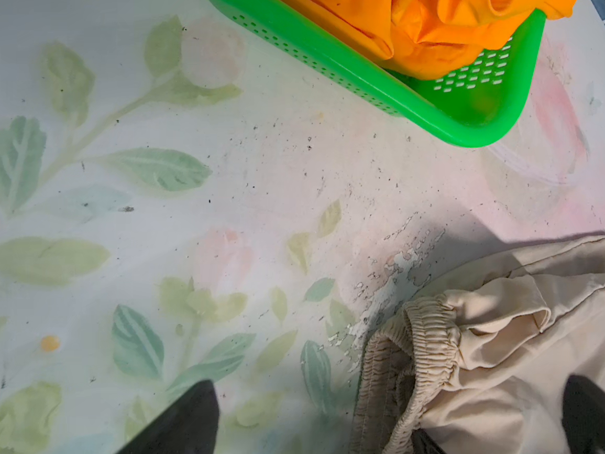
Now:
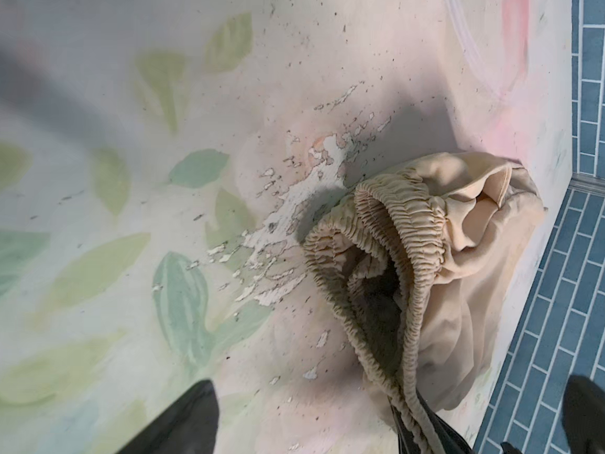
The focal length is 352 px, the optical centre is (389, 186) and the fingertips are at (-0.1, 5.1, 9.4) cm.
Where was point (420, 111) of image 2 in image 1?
[471, 218]
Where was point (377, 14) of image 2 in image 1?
[419, 167]
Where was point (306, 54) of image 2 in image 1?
[373, 209]
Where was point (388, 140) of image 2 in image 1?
[445, 246]
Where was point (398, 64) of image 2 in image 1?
[443, 192]
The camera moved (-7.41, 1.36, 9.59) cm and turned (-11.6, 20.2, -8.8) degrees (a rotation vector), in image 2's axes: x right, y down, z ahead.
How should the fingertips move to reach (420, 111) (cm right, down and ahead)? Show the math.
Same point in image 1: (471, 218)
Lens distortion: small
Without the rotation = (471, 218) rotated by (11.6, -20.2, 8.8) degrees = (345, 149)
Parallax in x = 345 - 420 = -75 px
Pixels from centre = 345 - 389 = -44 px
Depth = (focal length * move right - pixels from centre * move ahead) / parallax = (352 * (-7.41) - (-44) * 9.59) / (-75) = (-2608.32 - (-421.96)) / (-75) = -2186.36 / (-75) = 29.2 cm
Right of the camera ~ 2.6 cm
Down from the camera ~ -5.8 cm
Offset = (right, down, depth) - fingertips = (2.6, -5.8, 29.2) - (-0.1, 5.1, 9.4) = (2.7, -10.9, 19.8) cm
Is that point where the fingertips would close? no
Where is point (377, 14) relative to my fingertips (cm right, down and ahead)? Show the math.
Same point in image 1: (419, 167)
Lens distortion: small
Without the rotation = (419, 167) rotated by (11.6, -20.2, 8.8) degrees = (300, 87)
Parallax in x = 300 - 377 = -77 px
Pixels from centre = 300 - 389 = -89 px
Depth = (focal length * move right - pixels from centre * move ahead) / parallax = (352 * (-7.41) - (-89) * 9.59) / (-77) = (-2608.32 - (-853.51)) / (-77) = -1754.81 / (-77) = 22.8 cm
Right of the camera ~ -0.8 cm
Down from the camera ~ -10.4 cm
Offset = (right, down, depth) - fingertips = (-0.8, -10.4, 22.8) - (-0.1, 5.1, 9.4) = (-0.7, -15.5, 13.4) cm
Is that point where the fingertips would close? no
